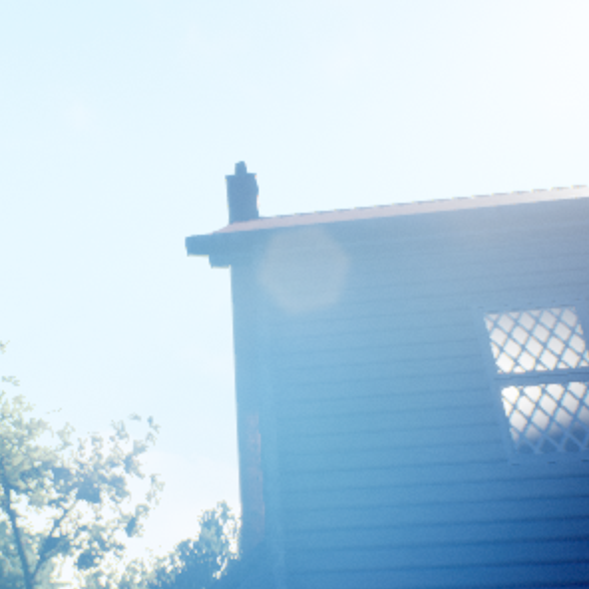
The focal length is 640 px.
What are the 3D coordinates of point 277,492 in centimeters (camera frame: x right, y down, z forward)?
(-16, 170, 533)

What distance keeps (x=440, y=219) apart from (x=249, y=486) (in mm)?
5645

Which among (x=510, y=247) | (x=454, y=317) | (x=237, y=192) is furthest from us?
(x=237, y=192)

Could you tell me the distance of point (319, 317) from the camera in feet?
20.9

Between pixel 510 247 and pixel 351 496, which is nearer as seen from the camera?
pixel 351 496

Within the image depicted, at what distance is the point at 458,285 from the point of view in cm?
653

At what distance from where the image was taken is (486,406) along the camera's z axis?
586 cm

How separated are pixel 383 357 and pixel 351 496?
1.37 meters

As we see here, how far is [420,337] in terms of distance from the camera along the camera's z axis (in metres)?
6.24

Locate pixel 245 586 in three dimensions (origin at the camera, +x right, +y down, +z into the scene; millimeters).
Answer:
(-417, 2451, 5142)

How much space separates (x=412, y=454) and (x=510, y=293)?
192 centimetres

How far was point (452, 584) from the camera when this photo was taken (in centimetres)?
508

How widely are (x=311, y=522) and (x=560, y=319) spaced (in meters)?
4.55

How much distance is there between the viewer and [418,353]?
6.15 m

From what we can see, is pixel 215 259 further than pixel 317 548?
Yes

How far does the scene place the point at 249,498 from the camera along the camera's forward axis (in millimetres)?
9927

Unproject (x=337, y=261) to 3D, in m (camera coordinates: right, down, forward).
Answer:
(0.40, -0.31, 6.71)

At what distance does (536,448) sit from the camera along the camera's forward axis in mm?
12894

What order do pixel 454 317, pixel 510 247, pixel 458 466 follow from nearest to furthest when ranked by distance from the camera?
pixel 458 466
pixel 454 317
pixel 510 247

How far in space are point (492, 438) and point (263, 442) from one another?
1.98 meters

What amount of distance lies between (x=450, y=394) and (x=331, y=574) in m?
1.93

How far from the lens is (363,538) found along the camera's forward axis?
5.26 meters

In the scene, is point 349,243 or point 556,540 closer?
point 556,540
